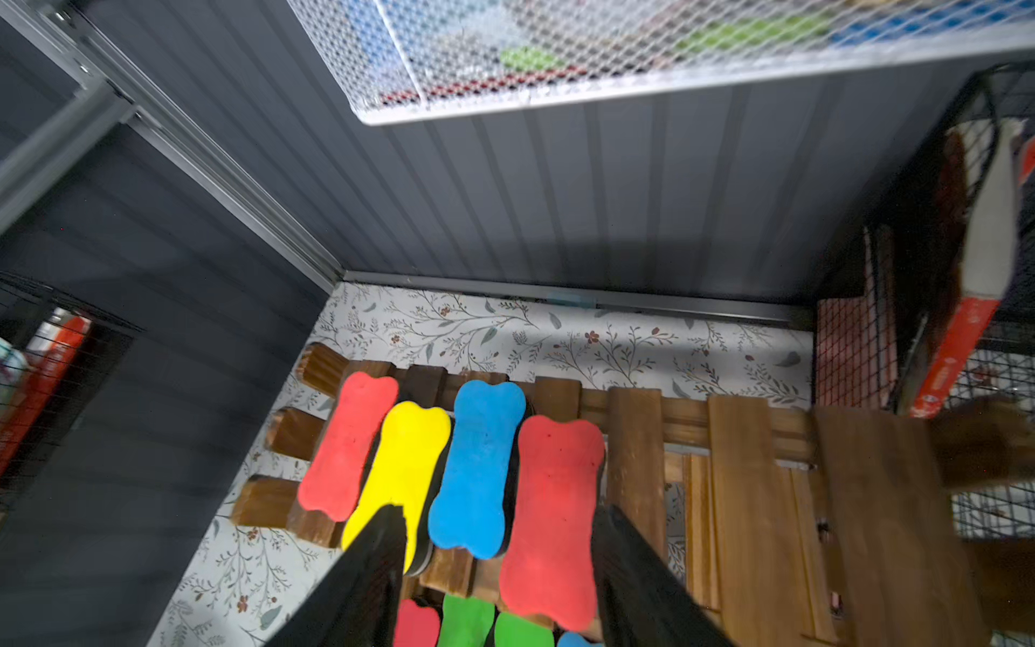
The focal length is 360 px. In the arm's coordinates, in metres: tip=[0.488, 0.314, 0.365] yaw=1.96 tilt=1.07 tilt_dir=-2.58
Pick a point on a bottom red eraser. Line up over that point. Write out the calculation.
Bottom red eraser: at (547, 585)
Where the gripper would land: (549, 541)
Offset right in the image ≈ -0.002 m
Offset up in the image ≈ -0.013 m
Image right, in the arm's axes = (cos(yaw), sin(yaw)) = (cos(1.96), sin(1.96)) = (-0.379, 0.925)
Image up, in the arm's axes = (-sin(yaw), cos(yaw)) = (-0.925, -0.379)
Move = offset right × image right + offset up × image up = -0.002 × (-0.379, 0.925) + (-0.013) × (-0.925, -0.379) = (0.013, 0.003) m
Goal = tip + move = (0.488, 0.314) + (0.013, 0.003) = (0.501, 0.317) m
Distance to move = √(0.013² + 0.003²) = 0.013 m
Lined up to begin with (within 0.02 m)? 0.013 < 0.02, so yes
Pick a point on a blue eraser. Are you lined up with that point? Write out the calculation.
Blue eraser: at (465, 517)
Where the gripper would land: (549, 541)
Offset right in the image ≈ -0.036 m
Offset up in the image ≈ 0.009 m
Image right, in the arm's axes = (cos(yaw), sin(yaw)) = (cos(1.96), sin(1.96)) = (-0.379, 0.925)
Image up, in the arm's axes = (-sin(yaw), cos(yaw)) = (-0.925, -0.379)
Move = offset right × image right + offset up × image up = -0.036 × (-0.379, 0.925) + 0.009 × (-0.925, -0.379) = (0.005, -0.037) m
Goal = tip + move = (0.488, 0.314) + (0.005, -0.037) = (0.493, 0.277) m
Distance to move = √(0.005² + (-0.037)²) = 0.037 m
Lined up (within 0.02 m)? 0.037 ≥ 0.02, so no
